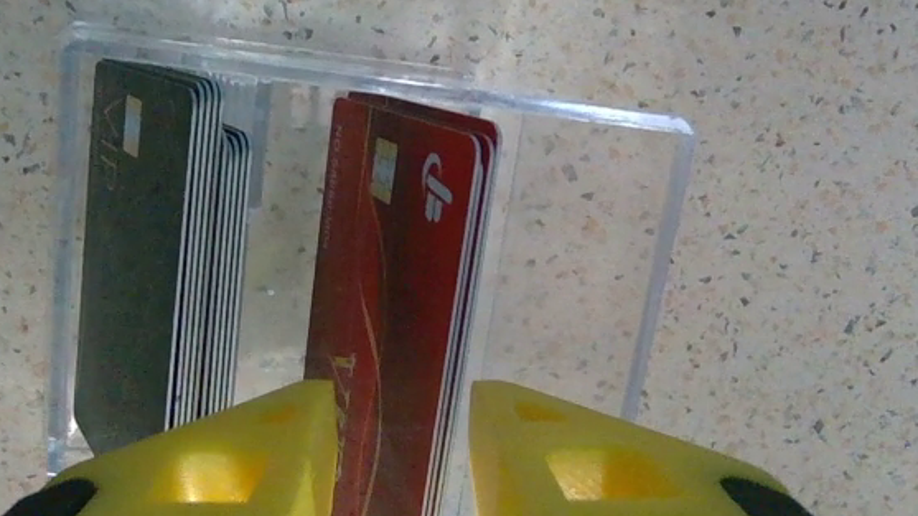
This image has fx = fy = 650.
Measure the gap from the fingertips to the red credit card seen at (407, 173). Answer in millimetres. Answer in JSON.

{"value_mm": 37}

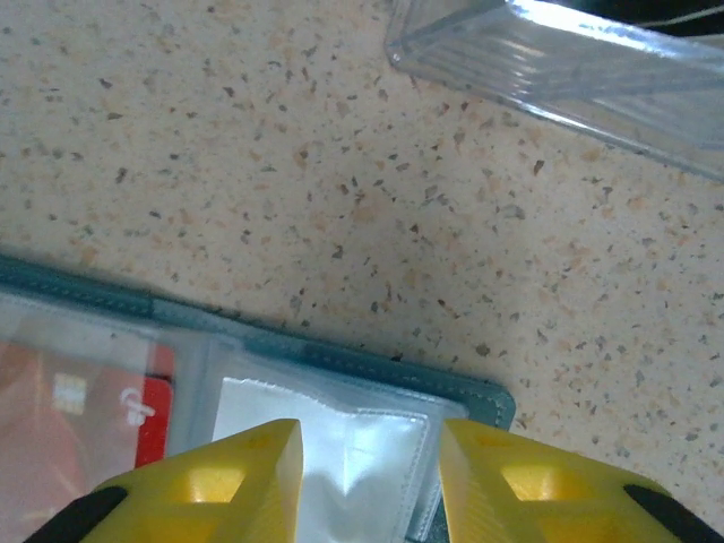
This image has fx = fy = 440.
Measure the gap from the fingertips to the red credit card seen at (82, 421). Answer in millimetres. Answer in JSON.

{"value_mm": 82}

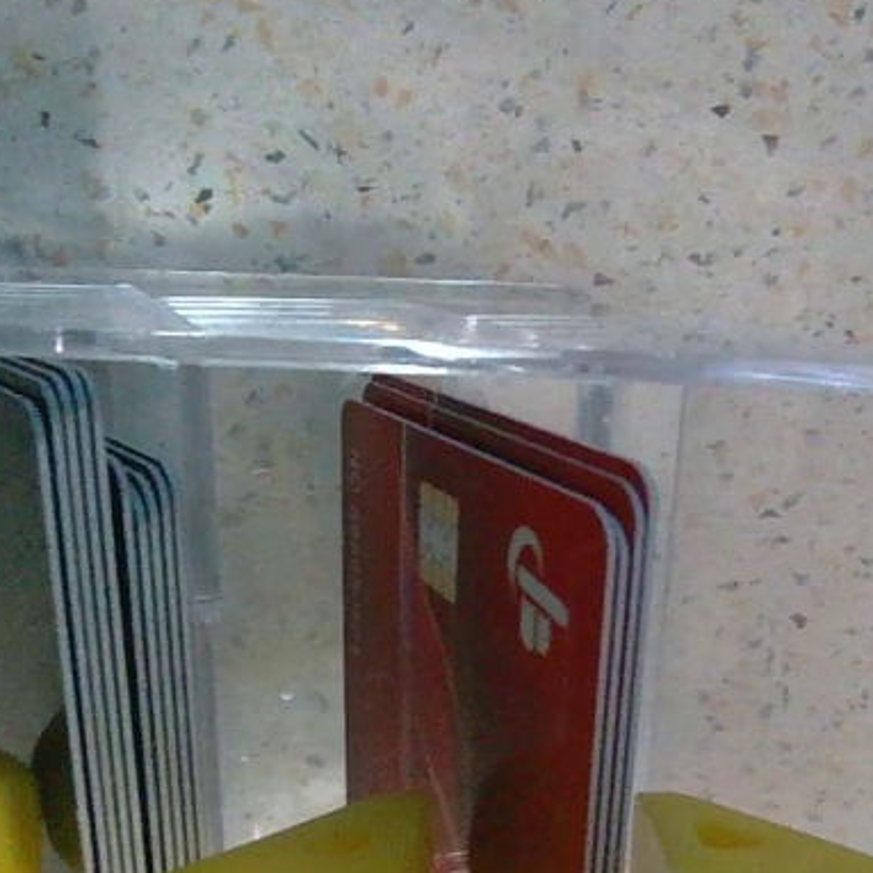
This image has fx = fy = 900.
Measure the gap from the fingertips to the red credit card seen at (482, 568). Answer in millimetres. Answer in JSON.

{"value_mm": 29}

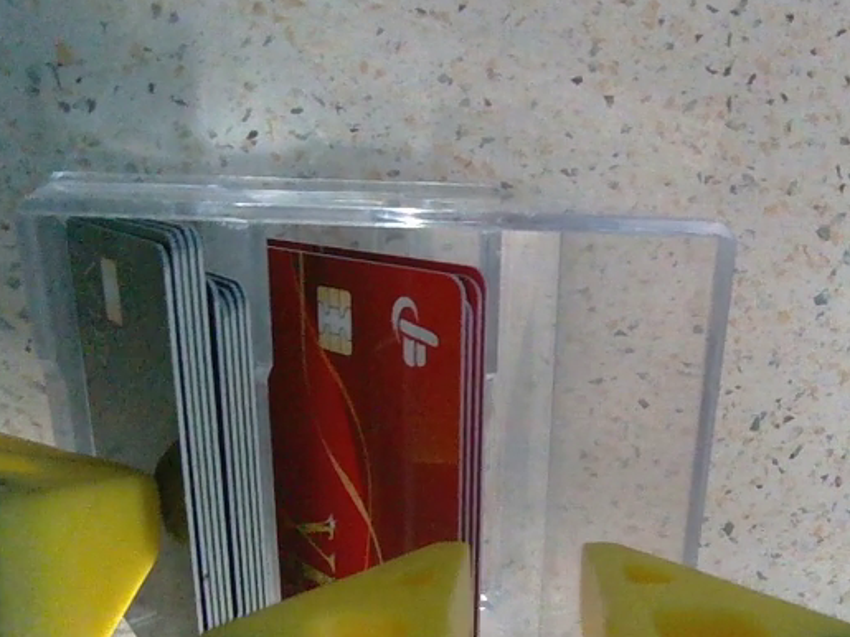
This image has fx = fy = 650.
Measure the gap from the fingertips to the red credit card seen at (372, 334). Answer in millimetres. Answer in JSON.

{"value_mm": 42}

